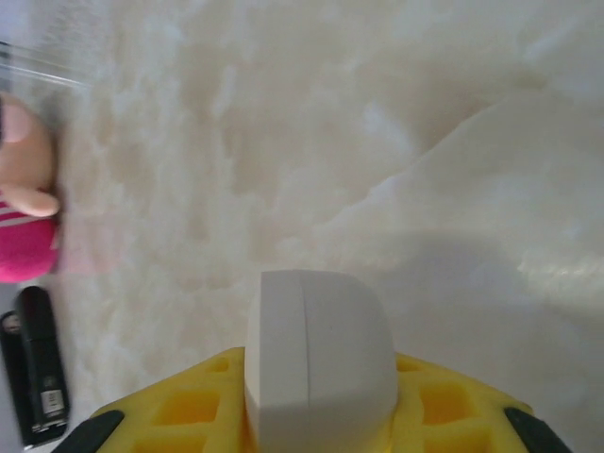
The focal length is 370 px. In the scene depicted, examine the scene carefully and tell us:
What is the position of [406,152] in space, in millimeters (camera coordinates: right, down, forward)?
(31, -23, 111)

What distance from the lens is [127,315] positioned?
0.842ft

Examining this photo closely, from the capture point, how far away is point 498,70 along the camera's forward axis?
0.305 ft

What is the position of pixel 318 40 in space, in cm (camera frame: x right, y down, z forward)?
(0.6, -6.9, 13.3)

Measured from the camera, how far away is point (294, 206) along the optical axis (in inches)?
5.65

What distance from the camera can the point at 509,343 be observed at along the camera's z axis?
9.3 centimetres

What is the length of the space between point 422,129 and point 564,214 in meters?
0.04

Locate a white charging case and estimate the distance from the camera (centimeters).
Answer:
(316, 368), 6.3 centimeters

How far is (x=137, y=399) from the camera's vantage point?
0.07m

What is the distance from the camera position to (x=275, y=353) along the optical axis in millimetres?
65

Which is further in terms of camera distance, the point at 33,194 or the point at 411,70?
the point at 33,194

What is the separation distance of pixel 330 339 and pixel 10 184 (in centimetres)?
38.3

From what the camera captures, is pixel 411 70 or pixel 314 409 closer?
pixel 314 409

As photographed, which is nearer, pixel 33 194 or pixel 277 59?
pixel 277 59

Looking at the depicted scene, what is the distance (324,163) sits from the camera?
0.436ft

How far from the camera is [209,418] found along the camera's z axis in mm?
69

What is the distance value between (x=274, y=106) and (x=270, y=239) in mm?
54
